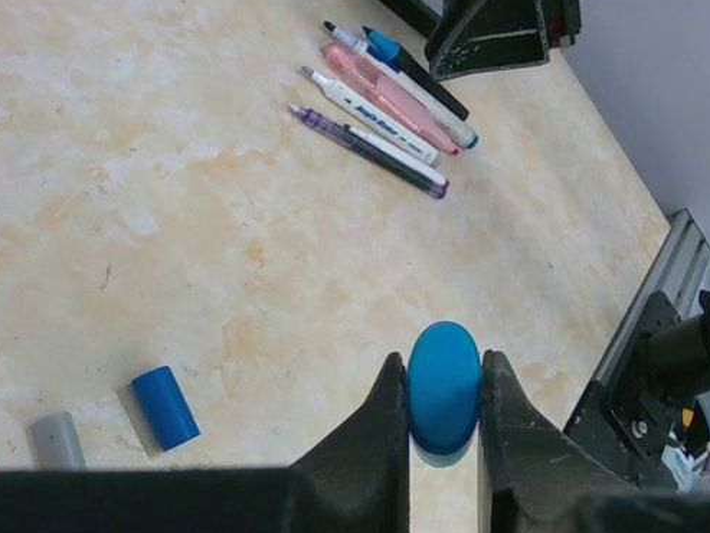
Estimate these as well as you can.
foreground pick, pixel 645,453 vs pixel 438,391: pixel 438,391
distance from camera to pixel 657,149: 71.9 cm
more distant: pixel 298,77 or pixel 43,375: pixel 298,77
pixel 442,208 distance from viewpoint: 43.3 cm
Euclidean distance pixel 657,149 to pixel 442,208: 43.3 cm
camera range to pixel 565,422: 42.0 cm
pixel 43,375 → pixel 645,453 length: 40.4 cm
